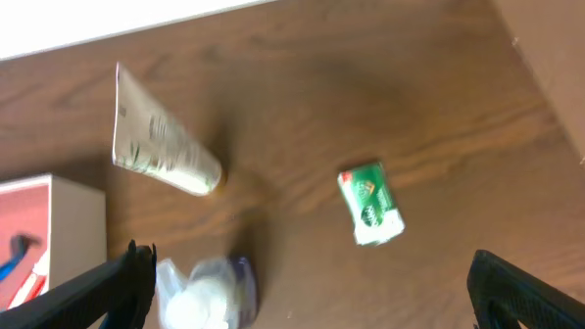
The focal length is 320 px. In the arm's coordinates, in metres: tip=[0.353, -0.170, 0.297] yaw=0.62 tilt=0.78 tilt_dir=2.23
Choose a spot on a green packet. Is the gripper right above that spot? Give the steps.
Green packet: pixel (377, 220)
Where the gripper would land: (320, 273)
Gap right in the image ≈ 0.067 m
Gap up in the image ≈ 0.059 m
Image right, in the arm's axes = (cos(yaw), sin(yaw)) = (cos(0.62), sin(0.62)) = (0.814, 0.581)
Image up, in the arm's axes = (-sin(yaw), cos(yaw)) = (-0.581, 0.814)
Move = gap right × image right + gap up × image up = 0.067 × (0.814, 0.581) + 0.059 × (-0.581, 0.814) = (0.020, 0.087) m
New position = tip + move = (0.353, -0.170) + (0.020, 0.087) = (0.373, -0.083) m
Distance to move = √(0.020² + 0.087²) = 0.089 m
Lined up (within 0.02 m)? 0.089 ≥ 0.02, so no
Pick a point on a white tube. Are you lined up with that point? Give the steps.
White tube: pixel (158, 152)
Where the gripper would land: (320, 273)
Gap right in the image ≈ -0.134 m
Gap up in the image ≈ 0.093 m
Image right, in the arm's axes = (cos(yaw), sin(yaw)) = (cos(0.62), sin(0.62)) = (0.814, 0.581)
Image up, in the arm's axes = (-sin(yaw), cos(yaw)) = (-0.581, 0.814)
Move = gap right × image right + gap up × image up = -0.134 × (0.814, 0.581) + 0.093 × (-0.581, 0.814) = (-0.163, -0.002) m
New position = tip + move = (0.353, -0.170) + (-0.163, -0.002) = (0.190, -0.172) m
Distance to move = √((-0.163)² + (-0.002)²) = 0.163 m
Lined up (within 0.02 m)? 0.163 ≥ 0.02, so no
